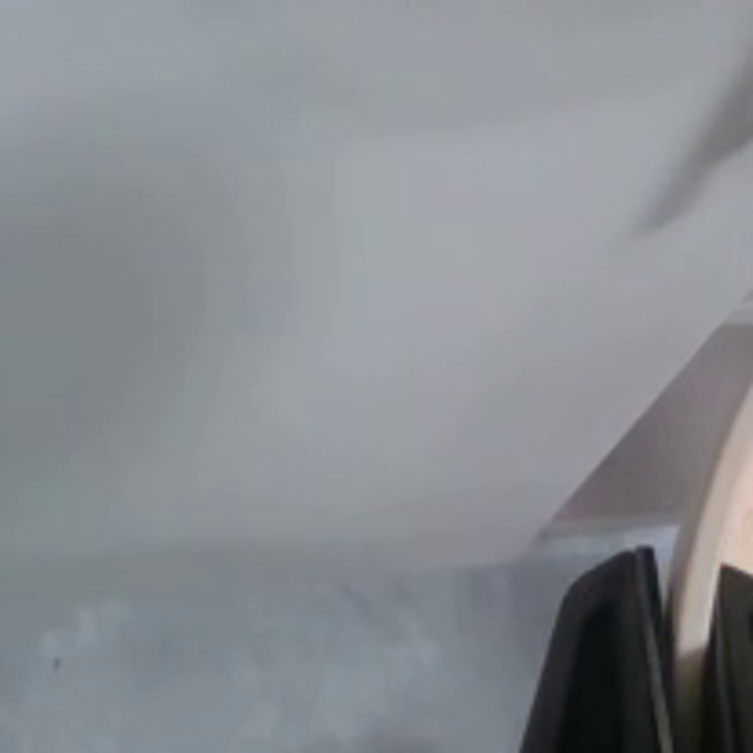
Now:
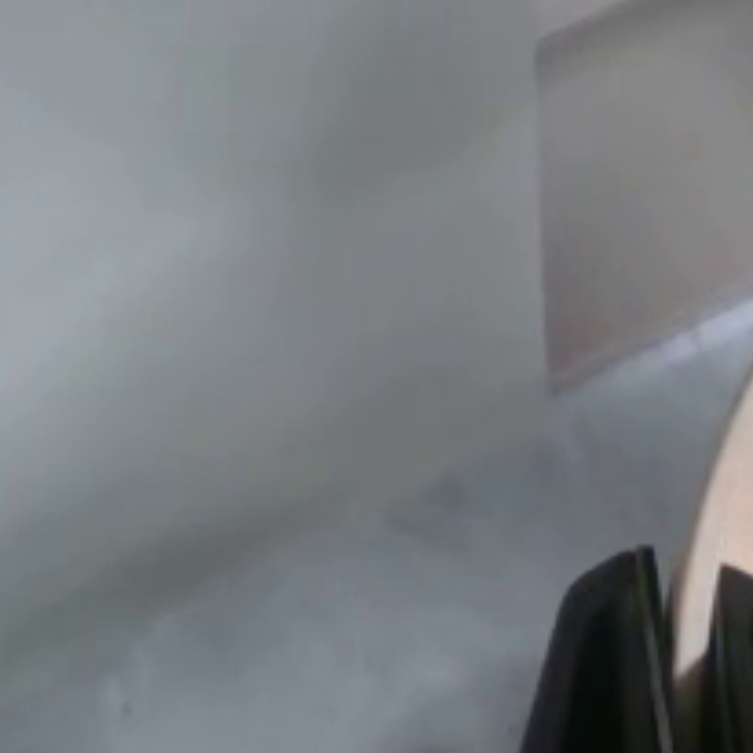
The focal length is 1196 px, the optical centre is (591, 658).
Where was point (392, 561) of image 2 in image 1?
[330, 620]
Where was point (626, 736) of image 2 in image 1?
on the gripper
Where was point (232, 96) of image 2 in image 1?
[553, 302]
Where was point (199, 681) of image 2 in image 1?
[130, 661]
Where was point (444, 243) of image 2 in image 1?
[568, 419]
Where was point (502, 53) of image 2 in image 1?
[692, 333]
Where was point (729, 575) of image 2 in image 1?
on the gripper
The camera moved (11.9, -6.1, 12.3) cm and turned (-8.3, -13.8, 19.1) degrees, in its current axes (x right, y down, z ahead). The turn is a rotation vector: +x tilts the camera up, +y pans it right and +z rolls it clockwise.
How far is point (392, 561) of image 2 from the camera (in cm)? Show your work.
In image 1: (330, 620)
Lens distortion: small
Without the rotation = (330, 620) rotated by (8.3, 13.8, -19.1) degrees = (589, 490)
Shift in x = 589 - 392 = 197 px
Pixels from centre = 589 - 591 = -2 px
Depth = (focal length * move right - pixels from centre * move ahead) / shift = (1196 * 11.9 - (-2) * 12.3) / 197 = (14232.4 - (-24.6)) / 197 = 14257 / 197 = 72.4 cm
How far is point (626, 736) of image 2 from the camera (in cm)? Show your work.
In image 1: it moves with the camera, so can't triangulate
Depth by eye ~ 9.2 cm
